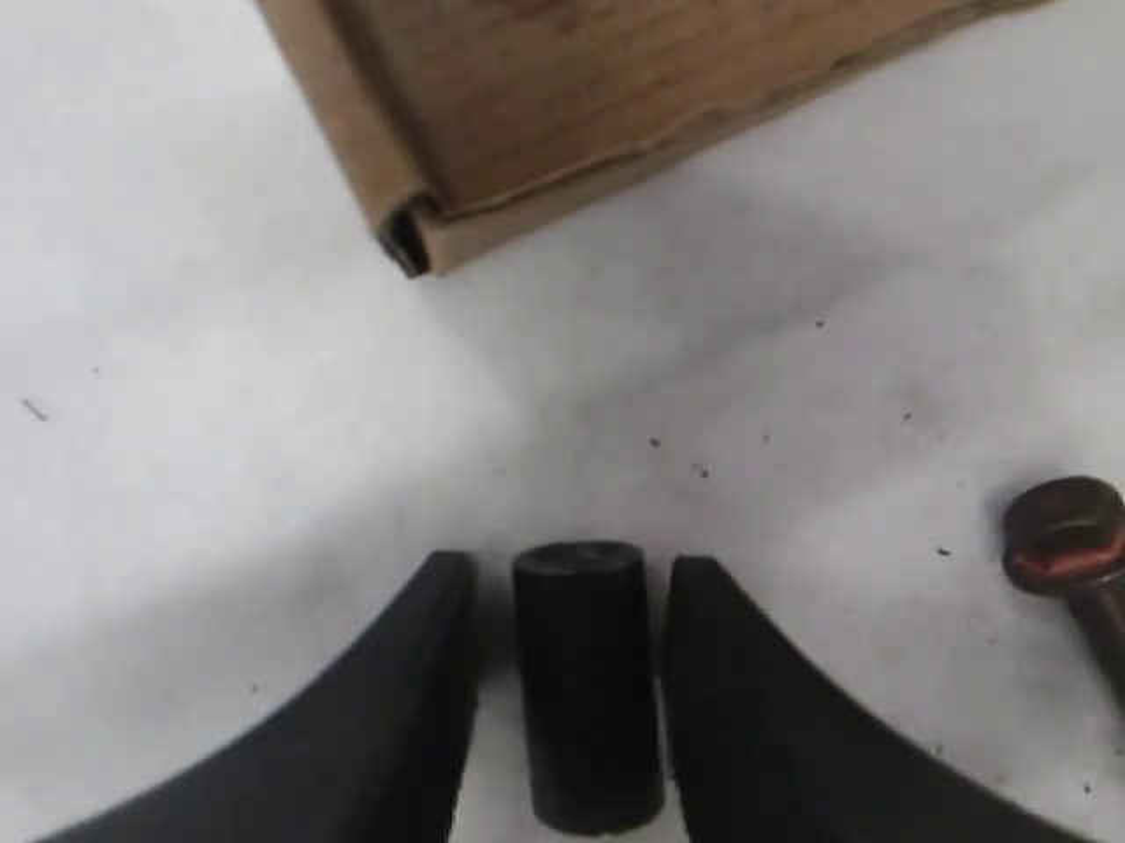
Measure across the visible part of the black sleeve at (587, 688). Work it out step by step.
True size: about 1.6 cm
Opposite edges: (523, 693), (653, 683)
Size in the image = sqrt((653 - 523)^2 + (693 - 683)^2) = 130 px
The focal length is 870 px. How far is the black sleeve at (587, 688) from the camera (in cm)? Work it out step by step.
Depth = focal length * true size / size in the image = 870 * 1.6 / 130 = 10.7 cm
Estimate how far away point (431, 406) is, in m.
0.13
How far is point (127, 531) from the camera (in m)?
0.12
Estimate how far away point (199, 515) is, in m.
0.12
